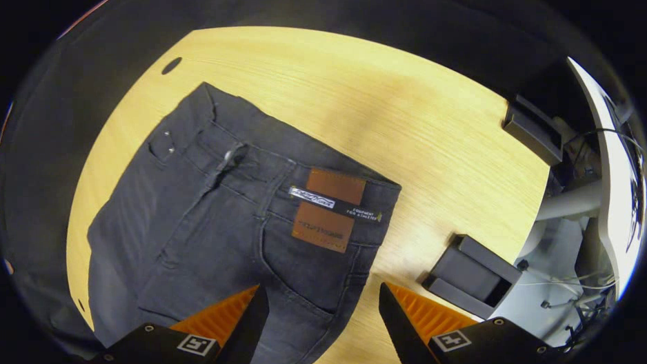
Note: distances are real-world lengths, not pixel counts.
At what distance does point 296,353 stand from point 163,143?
32.5 centimetres

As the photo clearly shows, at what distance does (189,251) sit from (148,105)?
33.7 cm

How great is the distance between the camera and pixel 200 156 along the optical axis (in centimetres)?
21.8

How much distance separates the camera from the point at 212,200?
7.79 inches

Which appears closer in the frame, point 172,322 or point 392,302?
point 392,302

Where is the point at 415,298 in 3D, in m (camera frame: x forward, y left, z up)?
(0.108, -0.057, -0.079)

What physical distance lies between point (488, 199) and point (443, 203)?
4.6cm

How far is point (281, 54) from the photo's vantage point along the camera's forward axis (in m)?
0.251

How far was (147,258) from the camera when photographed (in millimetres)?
193

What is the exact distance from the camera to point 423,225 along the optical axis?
16.2 cm

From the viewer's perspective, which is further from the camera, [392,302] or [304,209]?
[304,209]

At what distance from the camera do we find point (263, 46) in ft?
0.877

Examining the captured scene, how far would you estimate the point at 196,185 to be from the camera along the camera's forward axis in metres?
0.208

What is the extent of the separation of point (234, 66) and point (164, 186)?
0.215 meters

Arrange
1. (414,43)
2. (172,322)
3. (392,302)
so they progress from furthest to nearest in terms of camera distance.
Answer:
1. (414,43)
2. (172,322)
3. (392,302)

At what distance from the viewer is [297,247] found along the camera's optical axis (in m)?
0.170

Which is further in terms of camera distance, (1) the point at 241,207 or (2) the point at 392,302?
(1) the point at 241,207

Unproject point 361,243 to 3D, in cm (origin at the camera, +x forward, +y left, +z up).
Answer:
(16.5, -3.0, -5.4)

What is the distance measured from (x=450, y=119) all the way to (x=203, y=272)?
29.2cm

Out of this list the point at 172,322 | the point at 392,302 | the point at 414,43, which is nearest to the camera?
the point at 392,302

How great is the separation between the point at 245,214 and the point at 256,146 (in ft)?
0.247

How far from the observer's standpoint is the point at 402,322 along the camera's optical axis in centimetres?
8.9

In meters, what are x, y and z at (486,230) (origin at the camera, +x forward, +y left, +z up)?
(0.148, -0.141, -0.044)
